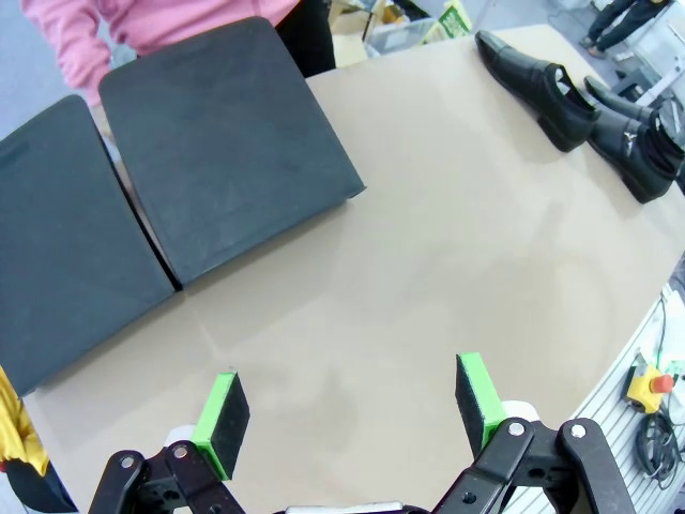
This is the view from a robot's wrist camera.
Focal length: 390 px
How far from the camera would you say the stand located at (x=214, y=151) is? Close to 36.1 cm.
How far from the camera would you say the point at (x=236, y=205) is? Close to 36.4 cm.
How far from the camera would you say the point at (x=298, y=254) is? Close to 43.5 cm.
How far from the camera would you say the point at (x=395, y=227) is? Close to 46.7 cm.
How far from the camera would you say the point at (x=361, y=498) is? Close to 36.2 cm.
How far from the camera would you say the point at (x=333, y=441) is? Close to 37.8 cm.
